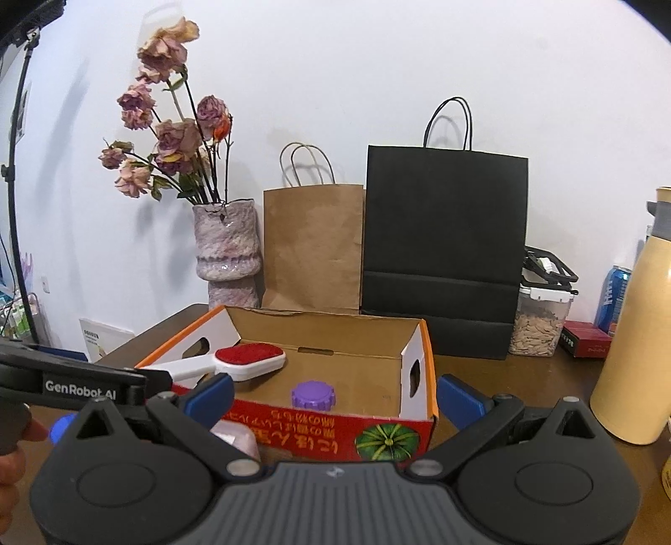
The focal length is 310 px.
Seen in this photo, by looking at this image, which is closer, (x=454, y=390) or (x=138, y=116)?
(x=454, y=390)

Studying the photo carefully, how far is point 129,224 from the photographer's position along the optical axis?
74.6 centimetres

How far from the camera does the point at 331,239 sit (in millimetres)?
531

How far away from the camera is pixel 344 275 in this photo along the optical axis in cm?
53.5

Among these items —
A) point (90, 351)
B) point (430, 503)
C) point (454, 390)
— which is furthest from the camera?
point (90, 351)

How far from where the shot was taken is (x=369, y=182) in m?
0.450

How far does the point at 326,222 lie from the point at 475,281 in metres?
0.268

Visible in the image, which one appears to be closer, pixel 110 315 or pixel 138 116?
pixel 138 116

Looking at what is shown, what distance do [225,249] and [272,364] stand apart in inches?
9.84

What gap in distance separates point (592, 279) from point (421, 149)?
44.0 cm

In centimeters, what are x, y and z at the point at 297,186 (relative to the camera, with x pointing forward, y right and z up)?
(58.5, -7.7, 22.9)

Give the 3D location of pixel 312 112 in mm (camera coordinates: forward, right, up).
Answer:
(528, -48, 371)

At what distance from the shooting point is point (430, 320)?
1.577 ft

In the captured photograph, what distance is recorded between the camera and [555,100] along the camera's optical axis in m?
0.386

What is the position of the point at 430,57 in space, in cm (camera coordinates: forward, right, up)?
(43.0, 17.5, 45.8)

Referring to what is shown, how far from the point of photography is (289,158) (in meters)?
0.571

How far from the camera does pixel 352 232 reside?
0.522 metres

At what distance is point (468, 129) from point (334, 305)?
0.387 m

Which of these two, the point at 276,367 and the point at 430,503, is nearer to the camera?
the point at 430,503

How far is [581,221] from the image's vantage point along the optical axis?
452 mm

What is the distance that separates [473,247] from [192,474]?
46.1 cm

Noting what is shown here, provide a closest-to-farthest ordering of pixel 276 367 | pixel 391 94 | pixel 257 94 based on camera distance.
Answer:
pixel 276 367 < pixel 391 94 < pixel 257 94

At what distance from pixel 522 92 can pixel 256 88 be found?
53.6 centimetres
